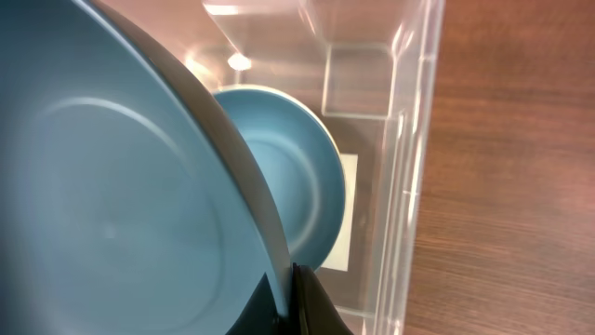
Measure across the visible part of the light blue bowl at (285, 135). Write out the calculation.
Physical span: about 16.3 cm
Edge pixels: (258, 85), (333, 245)
Span in the image = sqrt((333 - 258)^2 + (245 - 85)^2) = 177 px
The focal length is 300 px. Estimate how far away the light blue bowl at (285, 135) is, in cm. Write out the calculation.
Depth = focal length * physical span / span in the image = 300 * 16.3 / 177 = 27.6 cm
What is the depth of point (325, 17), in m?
0.33
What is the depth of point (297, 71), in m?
0.33
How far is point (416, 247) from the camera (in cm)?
30.7
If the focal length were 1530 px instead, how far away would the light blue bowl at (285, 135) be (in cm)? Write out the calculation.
Depth = focal length * physical span / span in the image = 1530 * 16.3 / 177 = 140.9 cm
